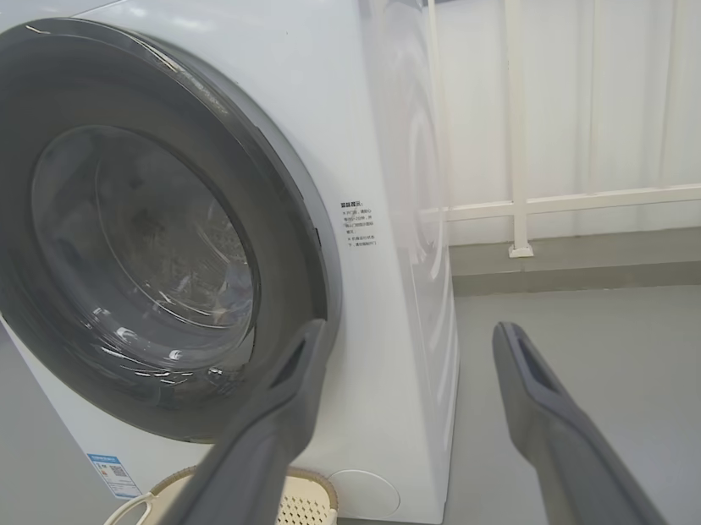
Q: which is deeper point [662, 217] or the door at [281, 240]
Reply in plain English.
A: Looking at point [662, 217] and the door at [281, 240], the one further back is point [662, 217].
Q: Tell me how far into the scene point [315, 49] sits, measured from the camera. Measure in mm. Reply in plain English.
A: Measured from the camera, point [315, 49] is 350 mm away.
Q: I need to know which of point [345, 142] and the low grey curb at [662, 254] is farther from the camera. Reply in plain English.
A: Checking point [345, 142] against the low grey curb at [662, 254], the farther from the camera turns out to be the low grey curb at [662, 254].
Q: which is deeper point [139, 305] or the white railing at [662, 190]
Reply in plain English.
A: Of point [139, 305] and the white railing at [662, 190], the more remote from the camera is the white railing at [662, 190].
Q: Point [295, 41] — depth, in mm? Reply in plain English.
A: From the viewpoint of this photo, point [295, 41] is 352 mm away.
